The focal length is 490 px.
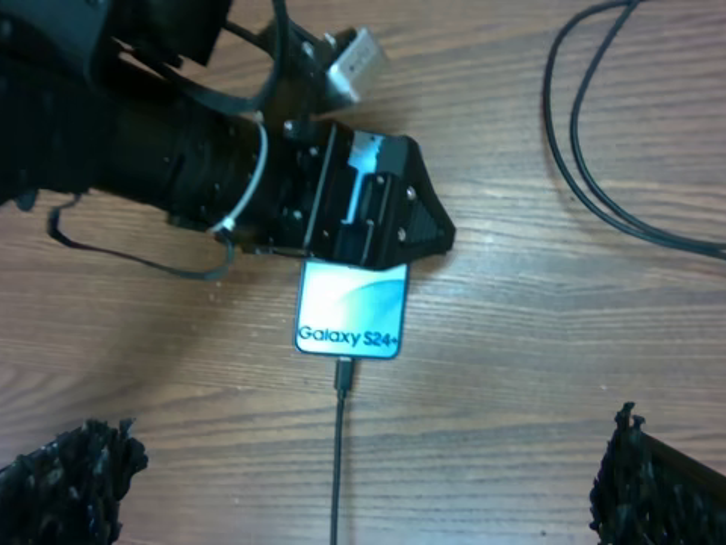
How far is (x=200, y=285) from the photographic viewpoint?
1.261 ft

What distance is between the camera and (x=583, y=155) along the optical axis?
1.115 ft

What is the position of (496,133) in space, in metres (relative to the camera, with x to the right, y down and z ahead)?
(0.097, -0.100, 0.352)

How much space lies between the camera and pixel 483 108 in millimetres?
355

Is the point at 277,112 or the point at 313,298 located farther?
the point at 313,298

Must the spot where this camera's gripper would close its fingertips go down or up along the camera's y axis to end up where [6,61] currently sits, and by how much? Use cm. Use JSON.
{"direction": "up", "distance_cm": 9.5}

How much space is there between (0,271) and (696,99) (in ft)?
1.83

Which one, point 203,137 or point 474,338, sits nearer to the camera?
point 203,137

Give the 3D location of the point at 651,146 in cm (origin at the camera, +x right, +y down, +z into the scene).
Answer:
(19.8, -8.7, 33.2)

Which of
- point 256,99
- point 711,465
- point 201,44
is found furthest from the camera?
point 711,465

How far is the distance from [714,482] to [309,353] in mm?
307

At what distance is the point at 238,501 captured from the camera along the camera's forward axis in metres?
0.36

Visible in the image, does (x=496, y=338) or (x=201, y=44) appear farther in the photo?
(x=496, y=338)

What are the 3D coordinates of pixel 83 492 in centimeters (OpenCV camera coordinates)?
(-4.6, 3.6, 8.0)

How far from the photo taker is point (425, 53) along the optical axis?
1.203ft

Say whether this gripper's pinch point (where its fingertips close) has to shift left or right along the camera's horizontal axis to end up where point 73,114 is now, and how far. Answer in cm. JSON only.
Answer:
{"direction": "left", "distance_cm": 9.8}

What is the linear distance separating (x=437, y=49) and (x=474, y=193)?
0.372 feet

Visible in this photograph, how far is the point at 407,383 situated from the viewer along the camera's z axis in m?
0.35

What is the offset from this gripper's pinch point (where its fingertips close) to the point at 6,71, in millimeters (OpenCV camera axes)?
(-104, -92, 46)

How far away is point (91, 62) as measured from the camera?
166 millimetres

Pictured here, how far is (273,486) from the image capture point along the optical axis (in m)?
0.36

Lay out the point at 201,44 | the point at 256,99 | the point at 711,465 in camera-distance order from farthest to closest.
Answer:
the point at 711,465 → the point at 256,99 → the point at 201,44

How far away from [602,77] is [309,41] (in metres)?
0.21

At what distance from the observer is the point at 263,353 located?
0.37 metres

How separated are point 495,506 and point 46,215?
16.59 inches

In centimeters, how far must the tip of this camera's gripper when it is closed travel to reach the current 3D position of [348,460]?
27.7

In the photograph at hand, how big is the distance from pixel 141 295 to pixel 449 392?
251 mm
